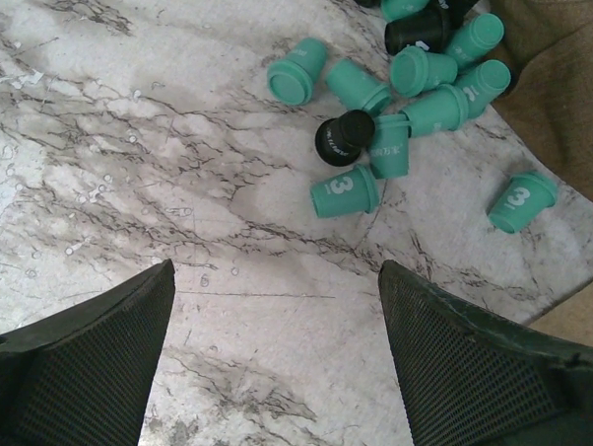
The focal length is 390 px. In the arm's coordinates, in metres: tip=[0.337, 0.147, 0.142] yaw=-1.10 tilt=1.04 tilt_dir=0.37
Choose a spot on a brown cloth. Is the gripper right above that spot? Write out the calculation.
Brown cloth: pixel (547, 47)
Going straight down, the gripper lands at: (244, 281)
Gap right in the picture ≈ 0.207 m
Gap up in the picture ≈ 0.163 m
Picture right, in the arm's axes = (cos(yaw), sin(yaw)) = (cos(-1.10), sin(-1.10)) = (0.454, -0.891)
Picture up, in the arm's axes = (-sin(yaw), cos(yaw)) = (0.891, 0.454)
Move = gap right · picture right + gap up · picture up = 0.207 · (0.454, -0.891) + 0.163 · (0.891, 0.454) = (0.239, -0.110) m
New position = tip + move = (0.337, 0.147) + (0.239, -0.110) = (0.576, 0.037) m
Length of the move = √(0.239² + (-0.110)²) = 0.263 m
Lined up (within 0.02 m)? 0.263 ≥ 0.02, so no
